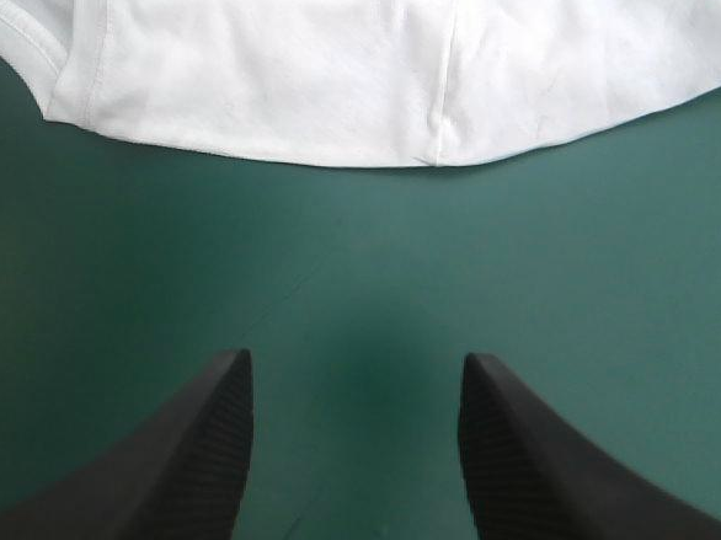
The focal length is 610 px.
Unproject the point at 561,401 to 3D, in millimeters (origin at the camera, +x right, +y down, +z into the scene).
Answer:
(90, 59, 279)

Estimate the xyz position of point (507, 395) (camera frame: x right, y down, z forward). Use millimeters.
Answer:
(24, 20, 101)

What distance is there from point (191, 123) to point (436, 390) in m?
0.169

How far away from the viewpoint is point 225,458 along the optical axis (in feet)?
0.339

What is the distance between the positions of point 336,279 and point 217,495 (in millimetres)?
189

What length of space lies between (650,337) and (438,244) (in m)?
0.103

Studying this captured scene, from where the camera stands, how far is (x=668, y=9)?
29.5cm

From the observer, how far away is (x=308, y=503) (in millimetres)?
276

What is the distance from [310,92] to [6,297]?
0.172 meters

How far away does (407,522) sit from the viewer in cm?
27.4

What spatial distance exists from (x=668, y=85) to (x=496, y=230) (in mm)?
109

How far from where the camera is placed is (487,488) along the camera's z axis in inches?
4.12

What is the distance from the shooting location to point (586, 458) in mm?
84

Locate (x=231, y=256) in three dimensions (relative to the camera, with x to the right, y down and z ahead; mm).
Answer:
(-61, -6, 287)

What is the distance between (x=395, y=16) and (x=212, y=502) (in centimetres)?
25.8

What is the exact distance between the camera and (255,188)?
29.0cm

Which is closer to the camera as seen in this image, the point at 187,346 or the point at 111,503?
the point at 111,503

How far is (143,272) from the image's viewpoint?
286 mm

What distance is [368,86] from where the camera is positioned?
0.950ft

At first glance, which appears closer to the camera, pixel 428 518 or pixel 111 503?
pixel 111 503

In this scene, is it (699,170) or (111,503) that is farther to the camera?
(699,170)
